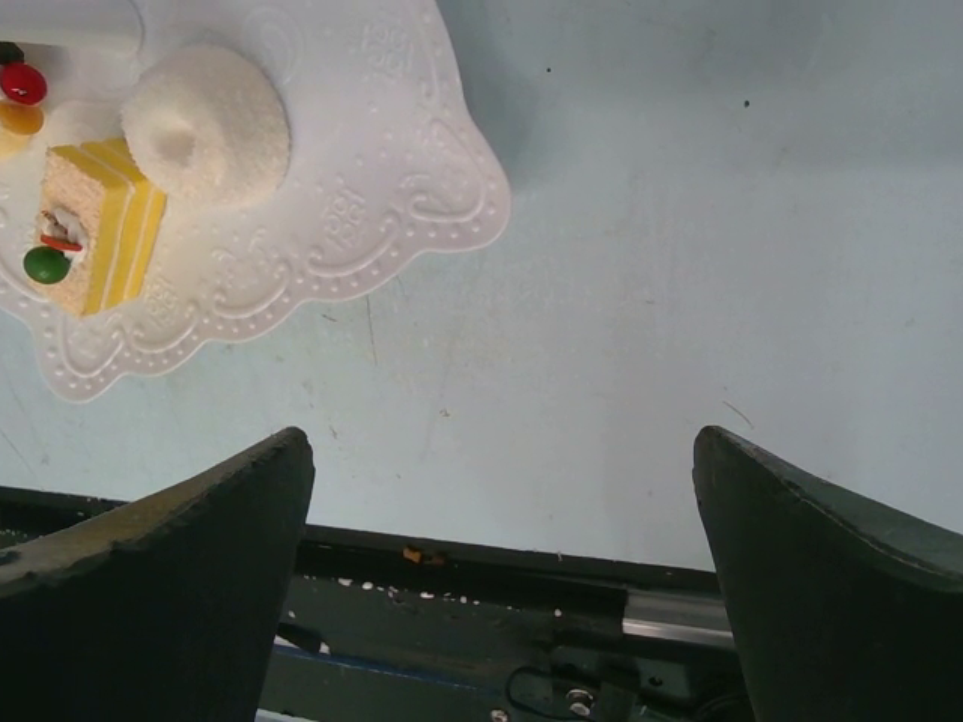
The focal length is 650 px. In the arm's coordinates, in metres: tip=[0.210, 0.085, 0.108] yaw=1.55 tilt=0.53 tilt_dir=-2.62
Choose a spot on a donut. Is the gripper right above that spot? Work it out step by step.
Donut: at (202, 113)
Where the gripper would land: (582, 293)
Gap right in the image ≈ -0.125 m
Gap up in the image ≈ 0.064 m
Image right, in the arm's axes = (cos(yaw), sin(yaw)) = (cos(1.55), sin(1.55)) = (0.021, 1.000)
Image up, in the arm's axes = (-sin(yaw), cos(yaw)) = (-1.000, 0.021)
Move = gap right · image right + gap up · image up = -0.125 · (0.021, 1.000) + 0.064 · (-1.000, 0.021) = (-0.067, -0.124) m
Goal = tip + move = (0.210, 0.085) + (-0.067, -0.124) = (0.143, -0.039) m
Length of the move = √((-0.067)² + (-0.124)²) = 0.141 m
Lined up (within 0.02 m)? 0.141 ≥ 0.02, so no
